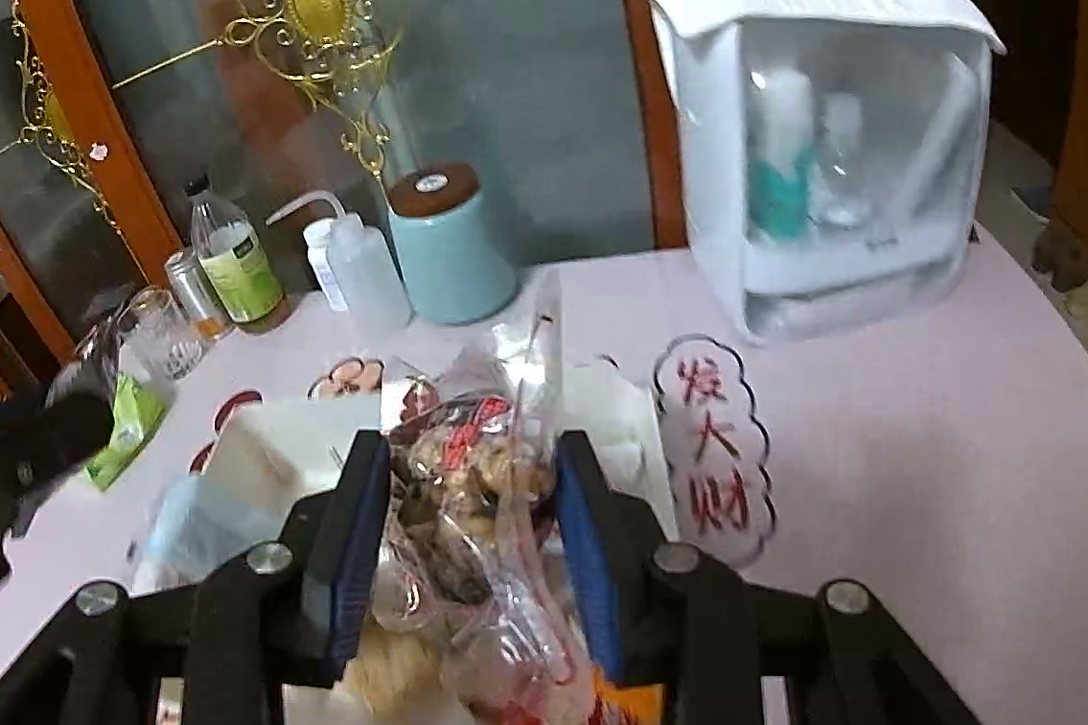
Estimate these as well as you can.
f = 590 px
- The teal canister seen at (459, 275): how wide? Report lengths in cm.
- 9.6 cm.
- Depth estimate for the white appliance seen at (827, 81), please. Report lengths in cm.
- 34.2 cm.
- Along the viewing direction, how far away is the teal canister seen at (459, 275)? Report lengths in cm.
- 55.4 cm.
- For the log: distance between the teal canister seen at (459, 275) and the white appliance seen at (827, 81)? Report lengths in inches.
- 14.4 in.
